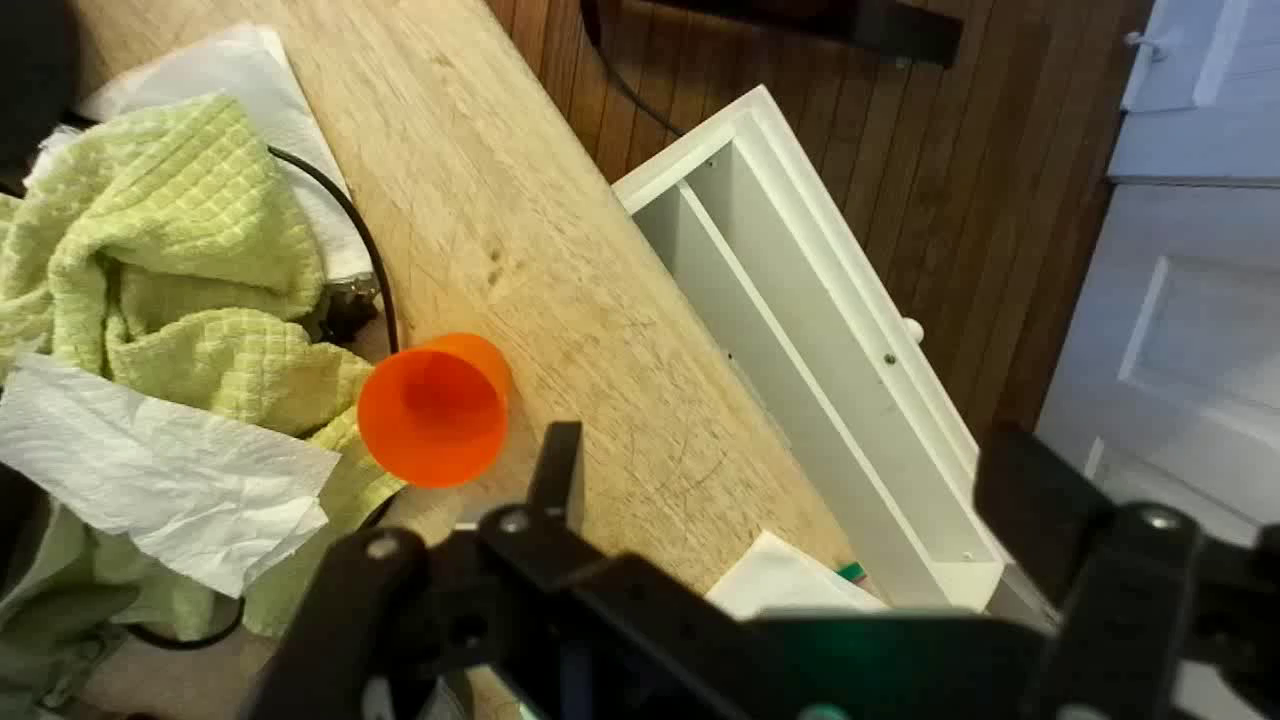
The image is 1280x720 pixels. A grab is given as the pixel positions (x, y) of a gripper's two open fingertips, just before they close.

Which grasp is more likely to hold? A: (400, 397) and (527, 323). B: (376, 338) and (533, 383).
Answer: B

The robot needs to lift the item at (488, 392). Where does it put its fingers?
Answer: [[372, 356], [514, 441]]

